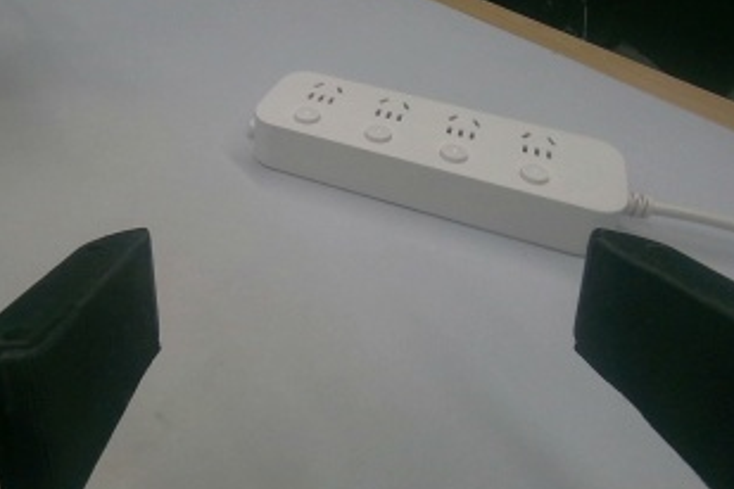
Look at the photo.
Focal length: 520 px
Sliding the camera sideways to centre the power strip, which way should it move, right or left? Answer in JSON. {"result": "right"}
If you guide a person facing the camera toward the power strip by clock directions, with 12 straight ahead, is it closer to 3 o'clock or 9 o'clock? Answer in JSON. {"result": "9 o'clock"}
